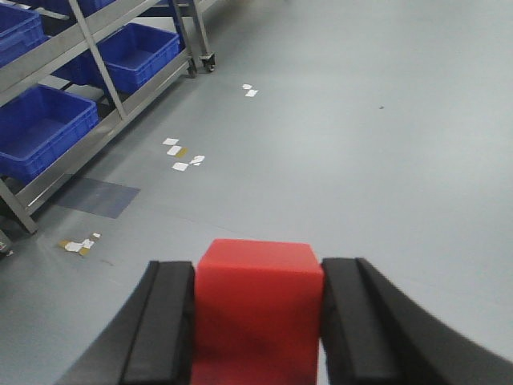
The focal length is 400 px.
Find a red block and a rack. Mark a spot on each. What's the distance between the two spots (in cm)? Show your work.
Red block: pixel (257, 318), depth ~ 10.5 cm
Rack: pixel (104, 75), depth ~ 177.0 cm
Offset in the image plane ~ 83.2 cm
Depth offset = 177.0 - 10.5 = 166.5 cm
Total distance = sqrt(offset in the image plane**2 + depth offset**2) = sqrt(83.2**2 + 166.5**2) = 186.1 cm
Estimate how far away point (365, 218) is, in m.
1.329
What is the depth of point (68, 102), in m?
1.780
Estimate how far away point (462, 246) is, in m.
1.193
